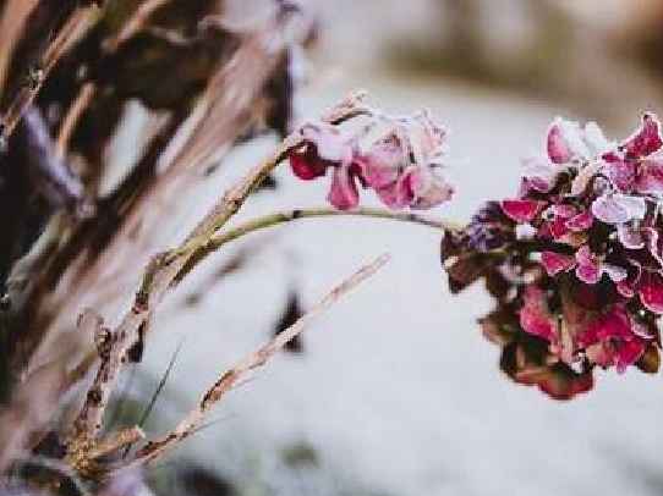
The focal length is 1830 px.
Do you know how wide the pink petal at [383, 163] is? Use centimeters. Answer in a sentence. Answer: Width-wise, the pink petal at [383, 163] comes in at 1.7cm.
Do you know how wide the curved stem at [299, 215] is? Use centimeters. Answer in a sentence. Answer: Width-wise, the curved stem at [299, 215] comes in at 0.3cm.
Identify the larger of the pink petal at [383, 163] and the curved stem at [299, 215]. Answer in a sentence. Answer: By real-world size, the winner out of the pink petal at [383, 163] and the curved stem at [299, 215] is the curved stem.
